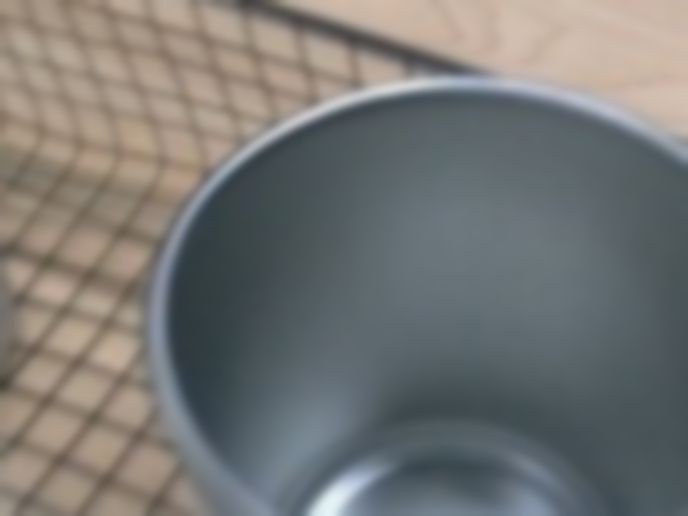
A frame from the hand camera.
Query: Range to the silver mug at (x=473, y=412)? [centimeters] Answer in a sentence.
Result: Seen from the camera, the silver mug at (x=473, y=412) lies at a depth of 21.7 cm.
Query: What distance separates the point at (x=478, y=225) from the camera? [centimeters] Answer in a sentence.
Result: The point at (x=478, y=225) appears at a camera distance of 19.3 cm.
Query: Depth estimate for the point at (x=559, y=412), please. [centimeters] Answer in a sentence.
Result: The estimated depth of the point at (x=559, y=412) from the camera is 20.8 cm.
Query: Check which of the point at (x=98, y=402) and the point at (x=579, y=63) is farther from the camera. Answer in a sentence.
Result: Of the point at (x=98, y=402) and the point at (x=579, y=63), the one farther from the camera is the point at (x=579, y=63).
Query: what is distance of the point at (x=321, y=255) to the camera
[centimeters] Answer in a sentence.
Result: The point at (x=321, y=255) has a depth from the camera of 19.0 cm.
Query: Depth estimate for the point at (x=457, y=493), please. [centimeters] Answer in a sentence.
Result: The z-distance from the camera to the point at (x=457, y=493) is 21.6 cm.
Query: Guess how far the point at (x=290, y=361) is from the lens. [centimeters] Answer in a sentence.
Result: The distance between the camera and the point at (x=290, y=361) comes out to 19.7 cm.
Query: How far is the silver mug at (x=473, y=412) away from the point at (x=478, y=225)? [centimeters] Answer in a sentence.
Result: The distance from the silver mug at (x=473, y=412) to the point at (x=478, y=225) is 4.4 cm.
